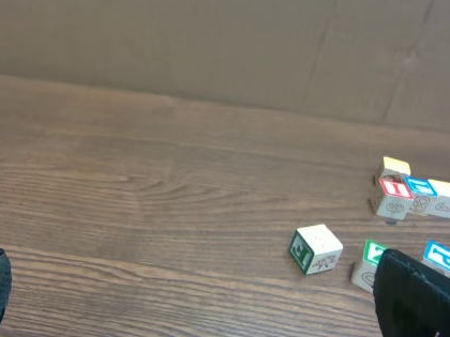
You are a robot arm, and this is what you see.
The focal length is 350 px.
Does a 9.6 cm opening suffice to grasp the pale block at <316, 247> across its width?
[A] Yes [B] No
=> [A] Yes
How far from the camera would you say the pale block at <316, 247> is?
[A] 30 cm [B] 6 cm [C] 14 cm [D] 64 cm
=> [A] 30 cm
